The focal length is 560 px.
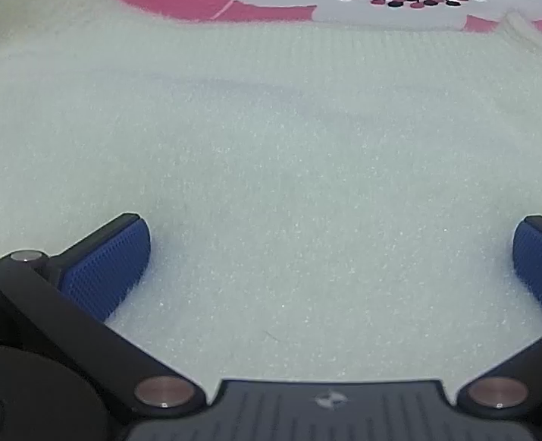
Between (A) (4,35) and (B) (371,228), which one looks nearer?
(B) (371,228)

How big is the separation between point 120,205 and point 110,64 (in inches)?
3.10

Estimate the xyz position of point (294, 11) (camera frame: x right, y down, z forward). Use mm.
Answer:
(15, -139, 361)

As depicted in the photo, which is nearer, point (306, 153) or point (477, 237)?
point (477, 237)

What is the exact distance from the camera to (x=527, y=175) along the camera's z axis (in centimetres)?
14.7

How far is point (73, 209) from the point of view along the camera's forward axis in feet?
0.49

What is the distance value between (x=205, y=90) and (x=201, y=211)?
5.5 centimetres

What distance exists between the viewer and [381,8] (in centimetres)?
35.9

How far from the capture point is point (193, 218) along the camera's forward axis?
0.479 feet

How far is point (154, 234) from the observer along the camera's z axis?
14.3cm

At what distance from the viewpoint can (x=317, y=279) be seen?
0.13 metres

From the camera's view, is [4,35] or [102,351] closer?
[102,351]

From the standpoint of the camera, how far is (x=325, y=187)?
0.15 metres

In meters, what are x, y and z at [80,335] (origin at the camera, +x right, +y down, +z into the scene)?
(-0.026, 0.016, 0.074)

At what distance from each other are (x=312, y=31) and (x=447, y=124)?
0.08m

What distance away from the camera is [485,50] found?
205 mm

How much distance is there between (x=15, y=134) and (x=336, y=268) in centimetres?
11.2

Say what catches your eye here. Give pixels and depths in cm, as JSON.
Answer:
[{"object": "fluffy white sweater", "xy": [321, 155], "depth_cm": 15.8}]
